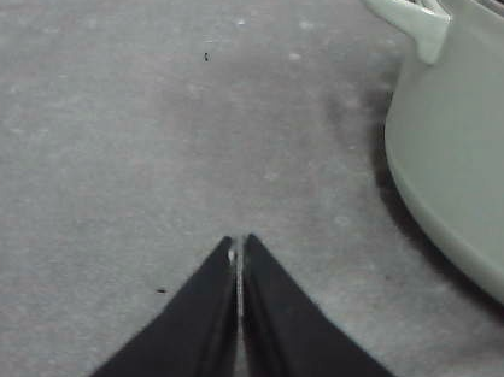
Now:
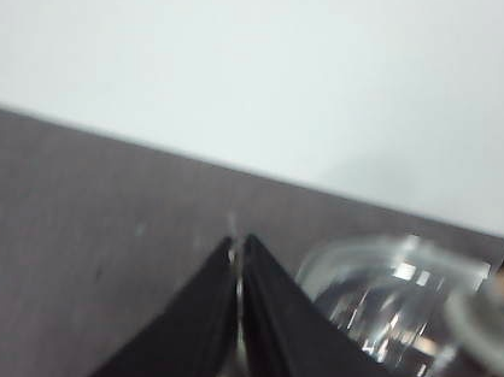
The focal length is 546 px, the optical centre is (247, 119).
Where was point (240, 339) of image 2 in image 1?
on the gripper
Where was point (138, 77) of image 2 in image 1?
out of view
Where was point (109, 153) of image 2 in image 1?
out of view
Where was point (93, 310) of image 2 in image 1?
[208, 82]
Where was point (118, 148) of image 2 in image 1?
out of view
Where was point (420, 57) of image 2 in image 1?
out of view
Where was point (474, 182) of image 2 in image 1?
out of view
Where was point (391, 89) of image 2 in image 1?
out of view
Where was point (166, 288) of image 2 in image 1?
[282, 61]
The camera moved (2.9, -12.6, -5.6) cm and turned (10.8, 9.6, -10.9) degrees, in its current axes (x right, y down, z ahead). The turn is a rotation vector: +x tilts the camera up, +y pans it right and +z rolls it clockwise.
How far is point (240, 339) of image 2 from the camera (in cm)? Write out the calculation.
Match in image 1: it moves with the camera, so can't triangulate
Estimated depth ≈ 11.4 cm
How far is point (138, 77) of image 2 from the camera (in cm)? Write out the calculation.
Match in image 1: out of view, so can't triangulate
Estimated depth ≈ 73.9 cm
